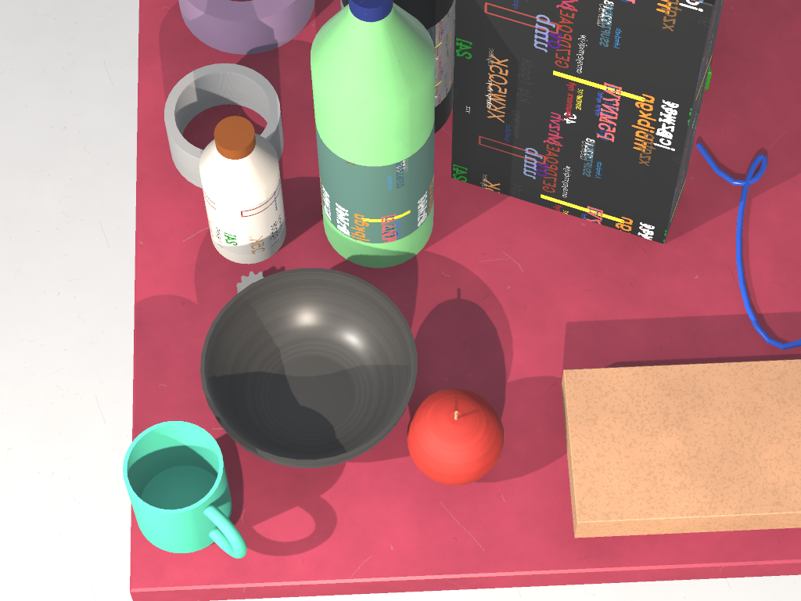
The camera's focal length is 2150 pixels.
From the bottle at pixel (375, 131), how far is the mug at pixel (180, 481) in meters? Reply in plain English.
Measured in 3D, the distance from the bottle at pixel (375, 131) to the mug at pixel (180, 481) is 0.3 m.
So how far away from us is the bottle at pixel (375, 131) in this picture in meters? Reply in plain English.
Seen from the camera, the bottle at pixel (375, 131) lies at a depth of 1.5 m.
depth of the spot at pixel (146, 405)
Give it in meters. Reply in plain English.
The distance between the camera and the spot at pixel (146, 405) comes out to 1.6 m.
